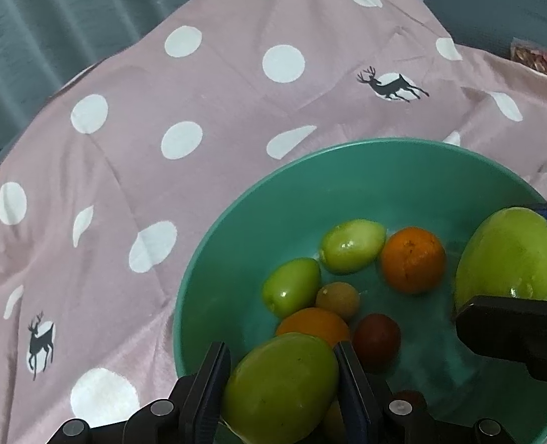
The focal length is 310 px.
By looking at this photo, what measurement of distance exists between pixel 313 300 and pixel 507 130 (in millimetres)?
335

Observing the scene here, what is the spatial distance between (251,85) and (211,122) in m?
0.09

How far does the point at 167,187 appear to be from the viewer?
0.39m

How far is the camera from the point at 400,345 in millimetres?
165

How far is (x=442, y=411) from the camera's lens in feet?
0.42

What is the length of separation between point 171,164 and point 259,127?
0.14 meters

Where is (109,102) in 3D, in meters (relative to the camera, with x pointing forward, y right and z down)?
(0.441, -0.272, -0.211)

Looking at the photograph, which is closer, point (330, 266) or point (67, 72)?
point (330, 266)

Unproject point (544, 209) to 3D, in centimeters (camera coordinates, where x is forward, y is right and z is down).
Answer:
(8.3, 10.1, -1.0)

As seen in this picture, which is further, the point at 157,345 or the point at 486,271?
the point at 157,345

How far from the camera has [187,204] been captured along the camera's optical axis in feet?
1.15

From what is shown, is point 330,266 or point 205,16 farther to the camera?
point 205,16

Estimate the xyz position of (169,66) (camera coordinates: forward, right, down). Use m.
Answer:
(0.457, -0.174, -0.269)

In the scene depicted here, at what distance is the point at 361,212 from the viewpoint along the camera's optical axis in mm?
221

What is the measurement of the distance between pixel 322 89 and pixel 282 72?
7.0 cm

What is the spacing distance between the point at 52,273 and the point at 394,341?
0.46 meters

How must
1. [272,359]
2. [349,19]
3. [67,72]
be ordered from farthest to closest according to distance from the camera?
[67,72] > [349,19] > [272,359]

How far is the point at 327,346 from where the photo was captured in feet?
0.33

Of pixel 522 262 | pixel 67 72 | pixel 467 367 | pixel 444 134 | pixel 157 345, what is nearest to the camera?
pixel 522 262

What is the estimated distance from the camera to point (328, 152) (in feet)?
0.66

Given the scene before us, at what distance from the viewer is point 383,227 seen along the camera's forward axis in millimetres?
215

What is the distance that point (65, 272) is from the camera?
0.36 metres

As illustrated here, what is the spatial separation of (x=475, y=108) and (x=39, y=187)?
0.66m
